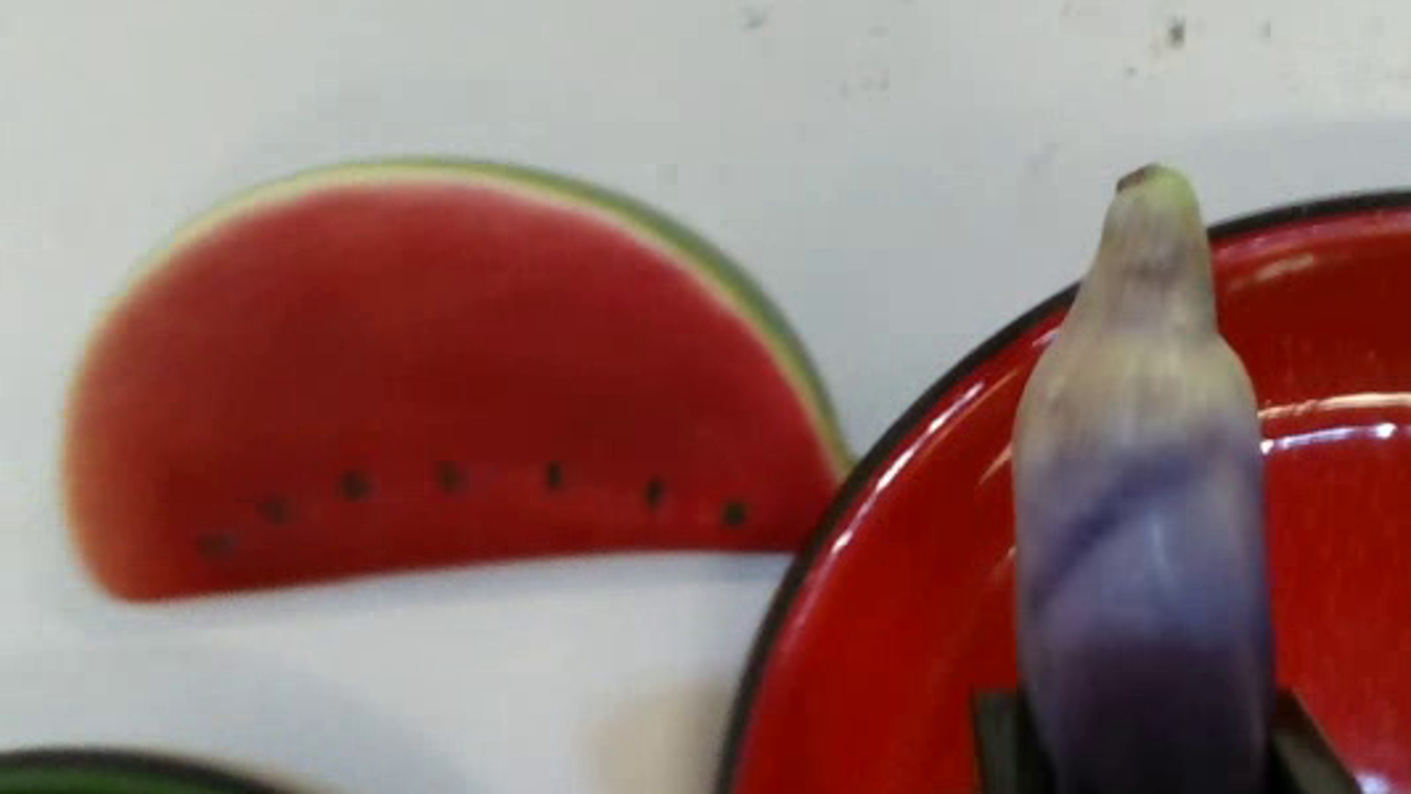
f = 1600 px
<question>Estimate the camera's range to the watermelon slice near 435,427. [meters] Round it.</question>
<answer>About 0.29 m</answer>
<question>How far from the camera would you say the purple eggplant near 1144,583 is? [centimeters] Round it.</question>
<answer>About 15 cm</answer>
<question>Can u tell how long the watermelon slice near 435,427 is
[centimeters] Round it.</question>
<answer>About 13 cm</answer>
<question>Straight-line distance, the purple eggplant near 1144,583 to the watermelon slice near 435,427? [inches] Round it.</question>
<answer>About 7 in</answer>
